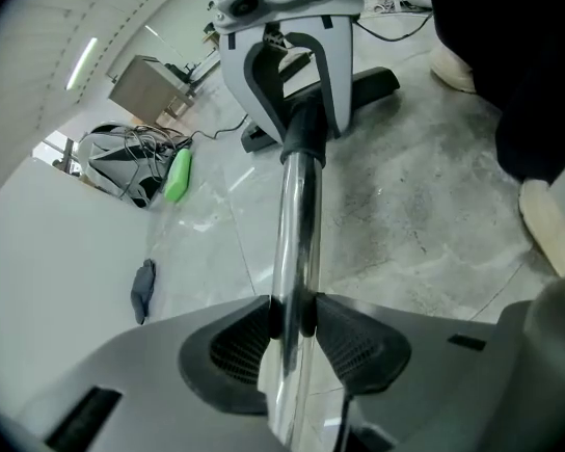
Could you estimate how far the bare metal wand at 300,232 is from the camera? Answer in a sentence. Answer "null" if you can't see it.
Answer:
It's 0.098 metres away.
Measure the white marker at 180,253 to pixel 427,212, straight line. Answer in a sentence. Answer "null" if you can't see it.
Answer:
null
